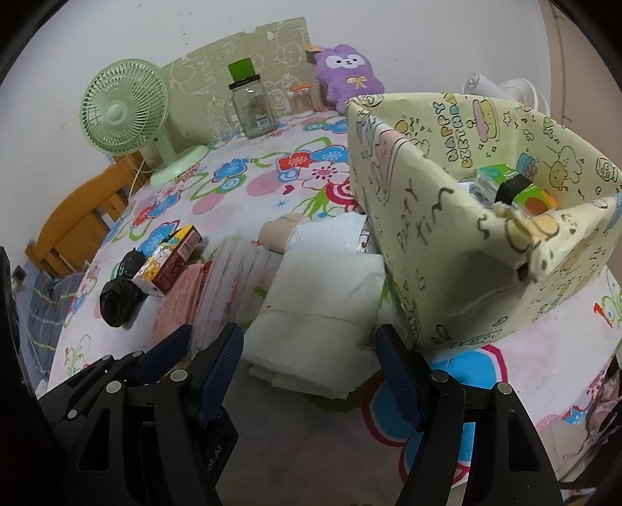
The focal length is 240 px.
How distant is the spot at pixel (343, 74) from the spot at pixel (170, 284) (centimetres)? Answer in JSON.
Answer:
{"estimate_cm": 52.8}
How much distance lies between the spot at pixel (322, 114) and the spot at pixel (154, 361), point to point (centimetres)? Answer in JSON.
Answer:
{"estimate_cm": 57.5}
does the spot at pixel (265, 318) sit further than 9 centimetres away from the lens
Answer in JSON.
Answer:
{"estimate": true}
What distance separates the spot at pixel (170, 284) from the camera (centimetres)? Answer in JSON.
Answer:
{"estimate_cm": 18.9}
